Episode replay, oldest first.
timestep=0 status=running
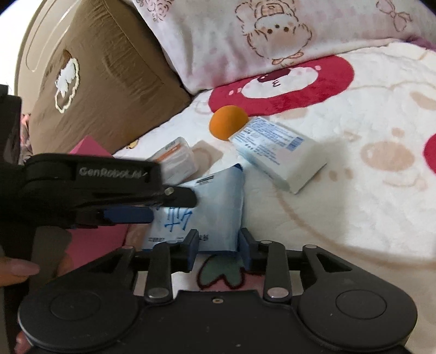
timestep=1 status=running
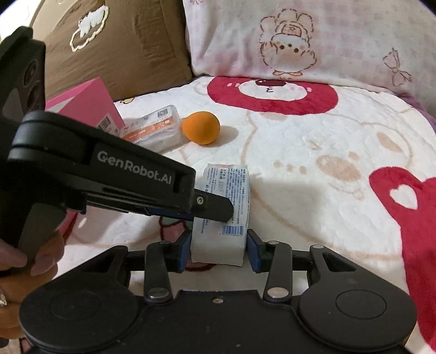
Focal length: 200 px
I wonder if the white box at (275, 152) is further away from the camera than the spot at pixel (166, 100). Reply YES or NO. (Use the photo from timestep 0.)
NO
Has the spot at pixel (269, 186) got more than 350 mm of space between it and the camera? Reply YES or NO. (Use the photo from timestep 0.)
NO
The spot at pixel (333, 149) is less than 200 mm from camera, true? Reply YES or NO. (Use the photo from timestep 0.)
YES
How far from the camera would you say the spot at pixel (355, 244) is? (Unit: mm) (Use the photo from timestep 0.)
about 100 mm
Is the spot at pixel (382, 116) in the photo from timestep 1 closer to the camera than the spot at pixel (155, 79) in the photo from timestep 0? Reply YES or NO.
YES
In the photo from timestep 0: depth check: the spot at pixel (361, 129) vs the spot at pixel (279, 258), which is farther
the spot at pixel (361, 129)
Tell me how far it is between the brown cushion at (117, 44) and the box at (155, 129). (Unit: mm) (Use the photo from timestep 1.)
about 250 mm
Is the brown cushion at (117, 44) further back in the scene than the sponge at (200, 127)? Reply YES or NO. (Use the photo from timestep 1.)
YES
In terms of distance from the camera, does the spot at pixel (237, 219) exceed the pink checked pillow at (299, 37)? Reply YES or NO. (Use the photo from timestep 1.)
NO
